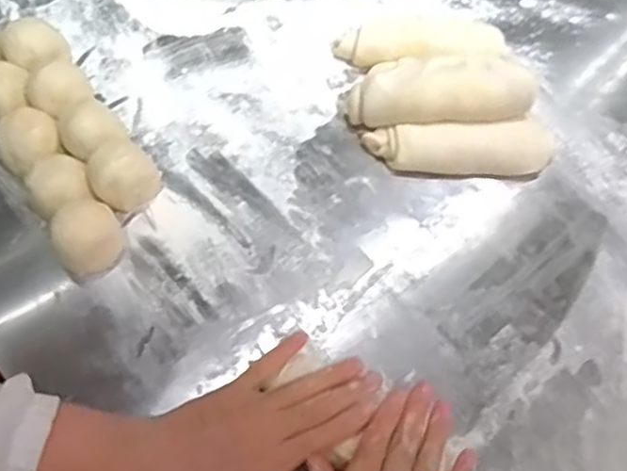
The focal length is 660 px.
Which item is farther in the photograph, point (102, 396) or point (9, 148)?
point (9, 148)

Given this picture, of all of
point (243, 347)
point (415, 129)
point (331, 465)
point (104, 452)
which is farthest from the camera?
point (415, 129)

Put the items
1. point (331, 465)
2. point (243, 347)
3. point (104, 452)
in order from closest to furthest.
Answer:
1. point (104, 452)
2. point (331, 465)
3. point (243, 347)

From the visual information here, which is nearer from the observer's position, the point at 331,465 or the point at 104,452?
the point at 104,452

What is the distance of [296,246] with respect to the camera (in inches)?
22.15

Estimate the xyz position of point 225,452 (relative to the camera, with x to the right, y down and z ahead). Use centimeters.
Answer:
(-5.9, 14.7, 44.0)

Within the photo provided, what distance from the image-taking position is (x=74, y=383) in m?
0.489

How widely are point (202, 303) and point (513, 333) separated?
257mm

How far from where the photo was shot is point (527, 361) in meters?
0.537

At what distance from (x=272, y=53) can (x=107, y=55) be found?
0.533 ft

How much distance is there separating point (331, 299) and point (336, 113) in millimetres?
188

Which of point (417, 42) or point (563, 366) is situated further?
point (417, 42)

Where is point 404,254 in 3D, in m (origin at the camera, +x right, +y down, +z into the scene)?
(0.078, 0.017, 0.565)

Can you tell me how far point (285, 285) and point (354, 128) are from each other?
0.561 ft

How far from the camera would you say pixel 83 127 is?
0.546 metres

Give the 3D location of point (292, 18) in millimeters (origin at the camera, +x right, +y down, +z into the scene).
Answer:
(-22, -224, 680)

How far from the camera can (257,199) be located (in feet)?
1.909

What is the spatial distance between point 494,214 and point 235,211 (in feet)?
0.750

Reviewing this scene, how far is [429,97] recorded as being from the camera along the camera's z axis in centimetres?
57.1

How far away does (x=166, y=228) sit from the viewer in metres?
0.562

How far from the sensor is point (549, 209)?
590 mm

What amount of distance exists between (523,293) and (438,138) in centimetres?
15.2

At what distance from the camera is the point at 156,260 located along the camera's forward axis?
1.800ft
